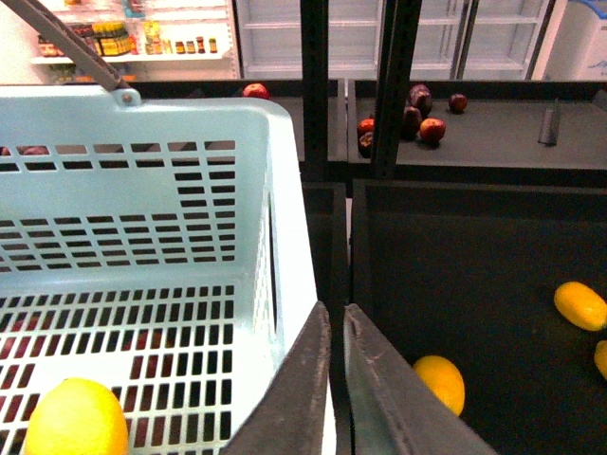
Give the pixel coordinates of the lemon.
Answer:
(76, 423)

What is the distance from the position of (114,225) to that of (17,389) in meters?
0.159

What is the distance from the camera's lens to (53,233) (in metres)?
0.344

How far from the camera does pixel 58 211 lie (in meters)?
0.329

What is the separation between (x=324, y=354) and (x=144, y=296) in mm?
344

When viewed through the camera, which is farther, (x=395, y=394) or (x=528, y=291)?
(x=528, y=291)

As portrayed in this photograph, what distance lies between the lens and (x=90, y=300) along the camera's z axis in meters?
0.375

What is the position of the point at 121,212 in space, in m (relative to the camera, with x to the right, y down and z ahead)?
(-0.162, -0.017, 0.335)

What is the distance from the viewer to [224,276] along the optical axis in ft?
1.288

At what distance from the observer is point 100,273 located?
0.381 meters

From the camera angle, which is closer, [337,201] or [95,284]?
[95,284]

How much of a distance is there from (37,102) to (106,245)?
0.138 m

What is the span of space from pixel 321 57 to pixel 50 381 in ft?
2.151

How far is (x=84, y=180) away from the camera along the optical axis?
31.2 cm

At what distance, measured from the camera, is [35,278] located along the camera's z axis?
37.6 cm

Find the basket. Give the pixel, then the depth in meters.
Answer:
(284,191), 0.233 meters

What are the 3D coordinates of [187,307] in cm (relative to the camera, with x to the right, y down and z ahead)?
(-11.8, 7.6, 38.1)

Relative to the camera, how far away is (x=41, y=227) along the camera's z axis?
1.109ft

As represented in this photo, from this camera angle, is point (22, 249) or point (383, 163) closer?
point (22, 249)
